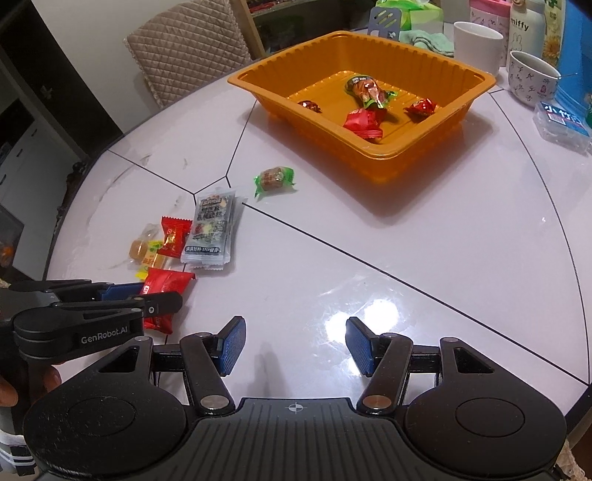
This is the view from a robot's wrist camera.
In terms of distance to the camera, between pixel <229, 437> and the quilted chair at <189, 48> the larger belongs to the quilted chair at <189, 48>.
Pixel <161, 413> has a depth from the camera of 2 in.
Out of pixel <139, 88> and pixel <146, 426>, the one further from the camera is pixel <139, 88>.
